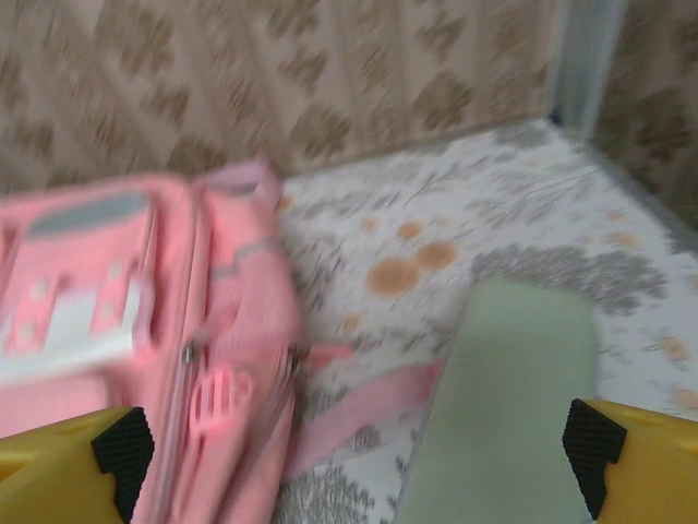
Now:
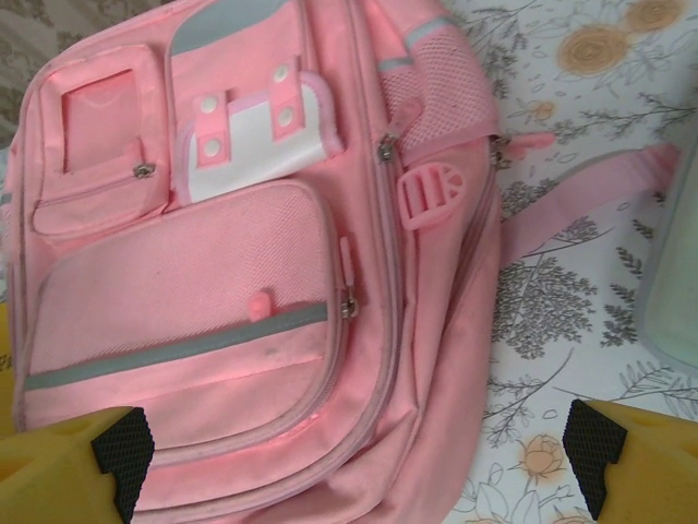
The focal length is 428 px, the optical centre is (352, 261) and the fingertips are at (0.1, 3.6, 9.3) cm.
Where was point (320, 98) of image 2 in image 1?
[142, 300]
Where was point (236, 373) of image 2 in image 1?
out of view
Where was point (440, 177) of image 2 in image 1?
[230, 383]
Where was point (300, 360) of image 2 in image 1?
out of view
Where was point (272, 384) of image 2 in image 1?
out of view
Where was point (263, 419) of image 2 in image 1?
out of view
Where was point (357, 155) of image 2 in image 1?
[164, 354]
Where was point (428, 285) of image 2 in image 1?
[196, 497]
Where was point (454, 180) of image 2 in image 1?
[242, 387]
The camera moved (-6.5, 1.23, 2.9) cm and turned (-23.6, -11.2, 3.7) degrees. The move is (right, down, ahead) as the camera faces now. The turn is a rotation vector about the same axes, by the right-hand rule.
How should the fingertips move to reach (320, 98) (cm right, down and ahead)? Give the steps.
In image 1: (142, 300)
Lens distortion: small
With the camera's turn undone = (142, 300) rotated by (23.6, 11.2, -3.7) degrees = (229, 133)
Parallax in x = 229 - 320 = -91 px
Pixels from centre = 229 - 352 = -123 px
Depth = (focal length * move right - pixels from centre * move ahead) / parallax = (428 * (-6.5) - (-123) * 2.9) / (-91) = (-2782 - (-356.7)) / (-91) = -2425.3 / (-91) = 26.7 cm
Right of the camera = (x - centre x) * depth / focal length = (320 - 352) * 26.7 / 428 = -2.0 cm
Down from the camera = (y - centre y) * depth / focal length = (98 - 261) * 26.7 / 428 = -10.2 cm
From the fingertips = (right, down, depth) - fingertips = (-2.0, -10.2, 26.7) - (0.1, 3.6, 9.3) = (-2.1, -13.8, 17.4) cm
If I closed now, would that point be between the fingertips? no
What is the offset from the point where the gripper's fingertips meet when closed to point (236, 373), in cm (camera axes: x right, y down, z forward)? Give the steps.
In image 1: out of view, so can't triangulate
Estimated depth: about 22.0 cm
Right of the camera = (x - centre x) * depth / focal length = (236 - 352) * 22.0 / 428 = -6.0 cm
Down from the camera = (y - centre y) * depth / focal length = (373 - 261) * 22.0 / 428 = 5.8 cm
From the fingertips = (right, down, depth) - fingertips = (-6.0, 5.8, 22.0) - (0.1, 3.6, 9.3) = (-6.1, 2.2, 12.7) cm
If I closed now, would that point be between the fingertips? no
